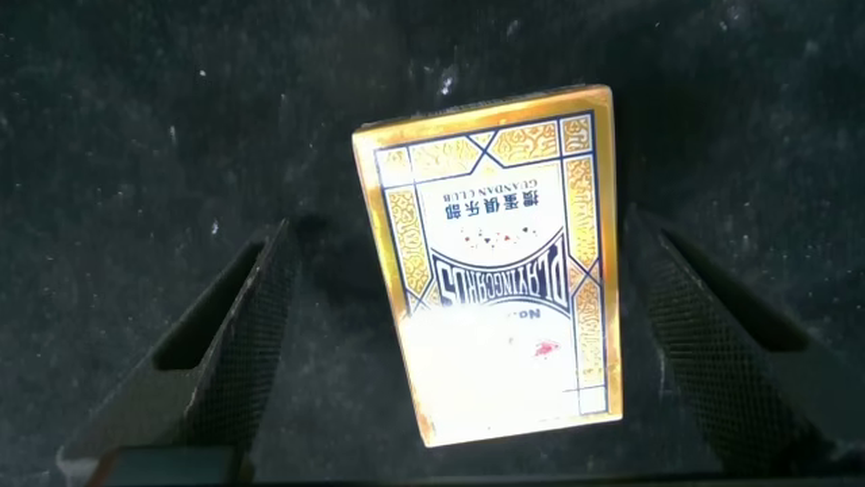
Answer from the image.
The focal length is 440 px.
Input: What width must the gripper clear to close on the beige card box? Round it. Spell it out.
Output: six centimetres
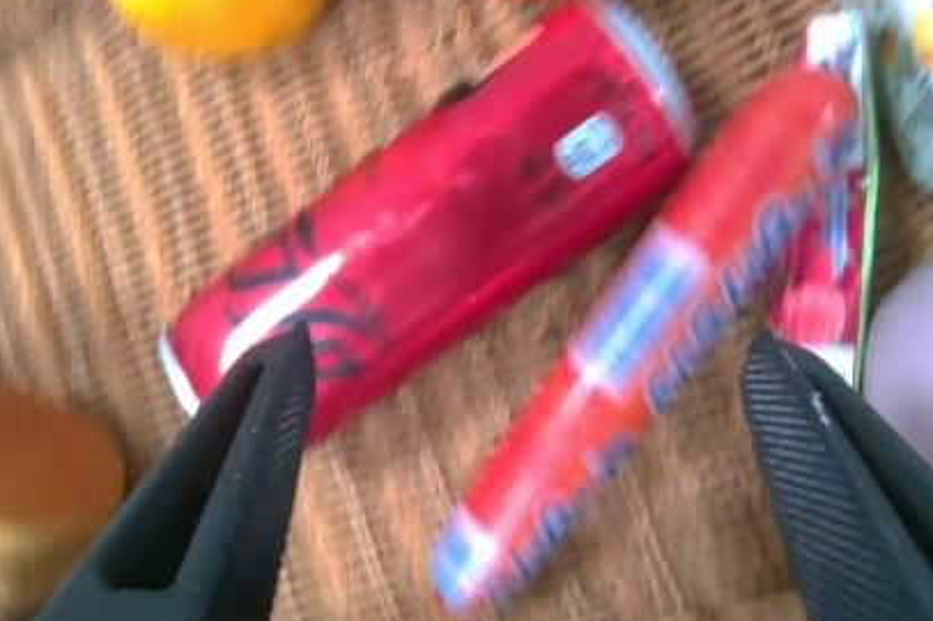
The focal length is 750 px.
Input: What width must the gripper clear to close on the long orange sausage? Round it. Spell it out.
Output: three centimetres
